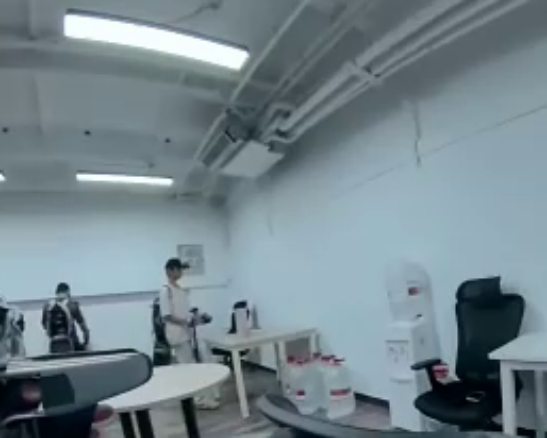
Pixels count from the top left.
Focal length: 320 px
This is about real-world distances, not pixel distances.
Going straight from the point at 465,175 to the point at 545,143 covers 0.66 m.
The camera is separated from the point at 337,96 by 2.98 m.
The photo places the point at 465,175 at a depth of 2.20 m.
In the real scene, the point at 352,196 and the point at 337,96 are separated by 1.04 m, point to point.
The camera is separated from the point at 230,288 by 6.36 m.
